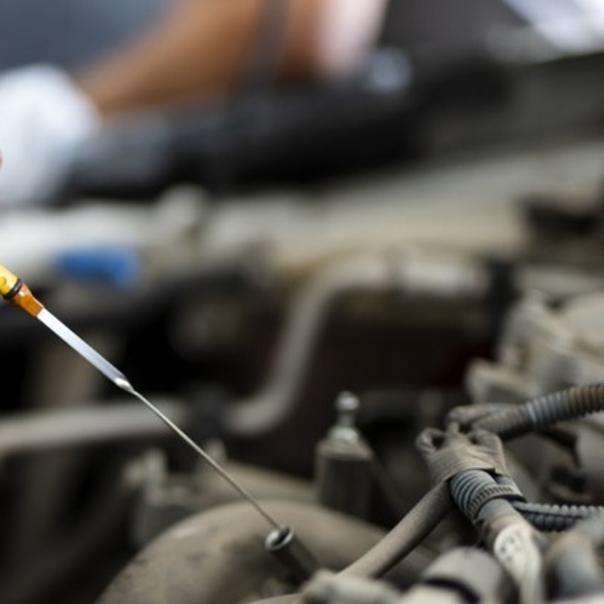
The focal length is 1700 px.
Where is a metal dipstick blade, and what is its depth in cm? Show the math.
Position in the image: (84, 348)
Edges: (39, 312), (128, 386)
Apparent size = √((128 - 39)² + (386 - 312)²) = 116 px
Actual size ≈ 4.0 cm
Depth = focal length × actual size / apparent size = 1700 × 4.0 / 116 = 58.6 cm
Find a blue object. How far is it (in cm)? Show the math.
Position in the image: (101, 265)
Edges: (56, 262), (140, 266)
Apparent size = √((140 - 56)² + (266 - 262)²) = 84 px
Actual size ≈ 4.4 cm
Depth = focal length × actual size / apparent size = 1700 × 4.4 / 84 = 89.0 cm
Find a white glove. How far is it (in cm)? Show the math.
Position in the image: (26, 130)
Edges: (23, 204), (29, 66)
Apparent size = √((29 - 23)² + (204 - 66)²) = 138 px
Actual size ≈ 8.6 cm
Depth = focal length × actual size / apparent size = 1700 × 8.6 / 138 = 105.9 cm
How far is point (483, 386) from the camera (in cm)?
64.4
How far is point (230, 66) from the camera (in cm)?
121.2
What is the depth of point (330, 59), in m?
1.164
